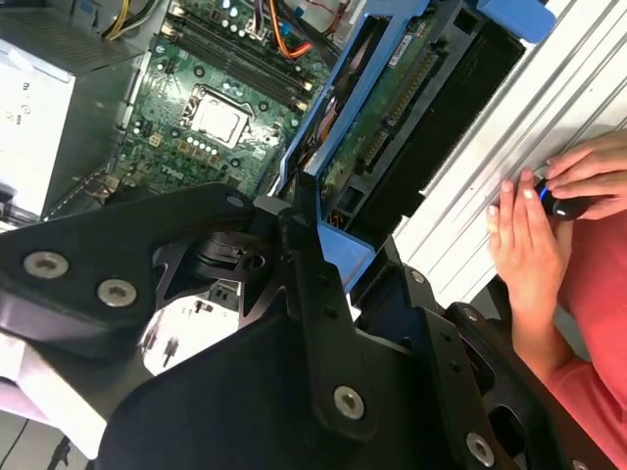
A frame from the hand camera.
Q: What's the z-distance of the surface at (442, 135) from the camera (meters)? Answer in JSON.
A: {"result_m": 0.119}
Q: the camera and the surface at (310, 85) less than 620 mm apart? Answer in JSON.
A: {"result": true}
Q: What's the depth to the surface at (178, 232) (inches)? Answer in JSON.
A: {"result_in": 3.6}
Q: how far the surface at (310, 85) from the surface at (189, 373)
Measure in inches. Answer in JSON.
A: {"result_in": 14.9}
